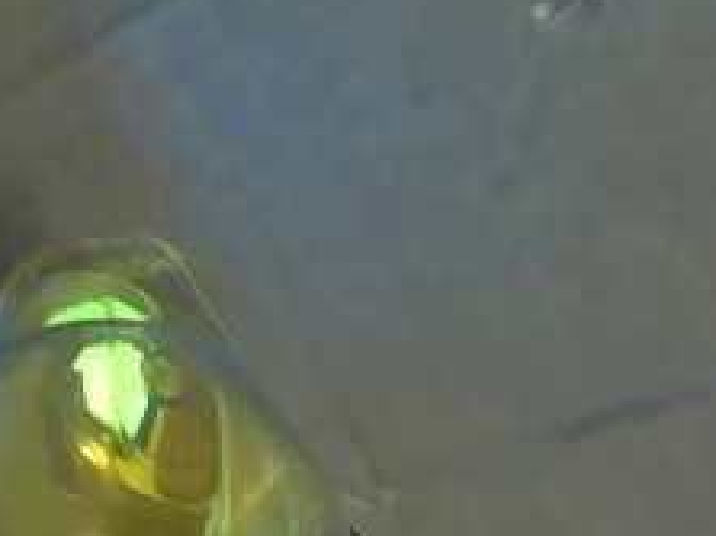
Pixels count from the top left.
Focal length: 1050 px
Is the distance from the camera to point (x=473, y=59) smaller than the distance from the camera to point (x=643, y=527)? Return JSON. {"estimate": true}
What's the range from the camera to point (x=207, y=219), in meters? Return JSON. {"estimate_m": 0.261}
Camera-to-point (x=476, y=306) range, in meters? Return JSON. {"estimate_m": 0.261}
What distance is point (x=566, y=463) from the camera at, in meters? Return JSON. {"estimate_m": 0.279}
